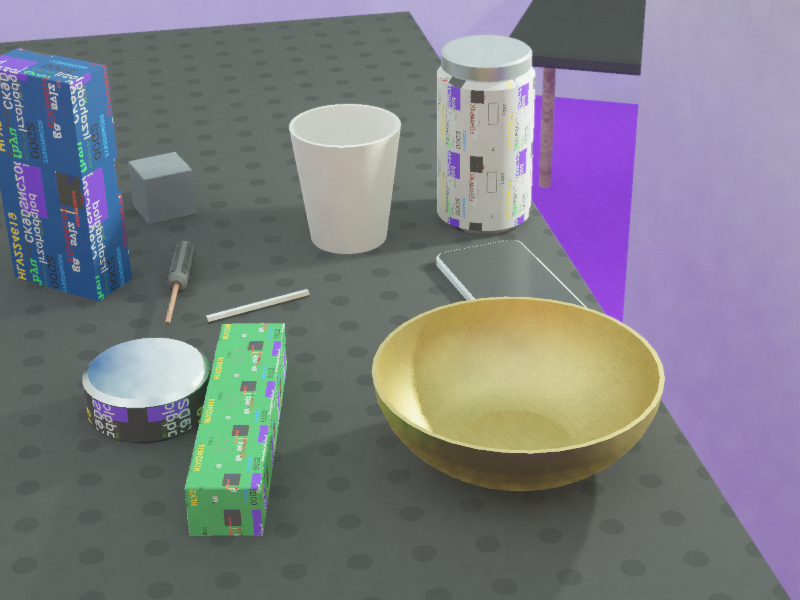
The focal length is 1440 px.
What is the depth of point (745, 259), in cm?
157.1
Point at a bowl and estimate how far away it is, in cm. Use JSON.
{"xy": [517, 390], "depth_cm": 98.1}
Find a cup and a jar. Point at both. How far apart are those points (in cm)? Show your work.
Cup: at (346, 173), depth ≈ 113.1 cm
Jar: at (485, 133), depth ≈ 115.4 cm
Difference across the image ≈ 11.6 cm
Depth difference = 115.4 - 113.1 = 2.3 cm
Total distance = √(difference across the image² + depth difference²) = √(11.6² + 2.3²) = 11.8 cm
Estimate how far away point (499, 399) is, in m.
0.977
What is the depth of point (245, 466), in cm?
86.3
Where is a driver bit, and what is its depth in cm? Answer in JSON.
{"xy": [257, 306], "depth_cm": 109.6}
